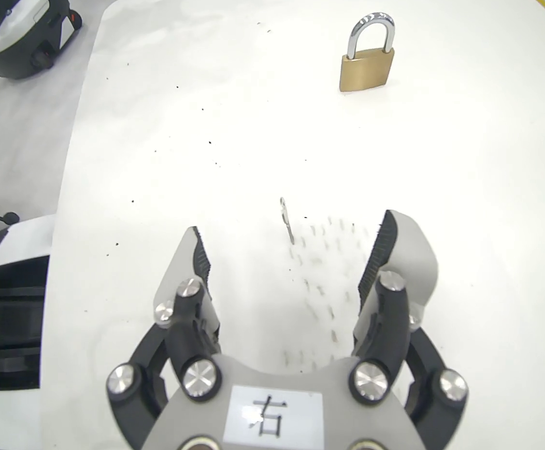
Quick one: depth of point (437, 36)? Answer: approximately 21.8 cm
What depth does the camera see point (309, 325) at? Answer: approximately 15.0 cm
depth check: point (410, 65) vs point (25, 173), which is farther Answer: point (25, 173)
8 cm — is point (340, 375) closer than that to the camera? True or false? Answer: true
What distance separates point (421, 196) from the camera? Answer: approximately 16.6 cm
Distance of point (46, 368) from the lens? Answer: approximately 17.7 cm
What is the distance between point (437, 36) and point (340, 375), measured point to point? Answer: approximately 32.4 cm
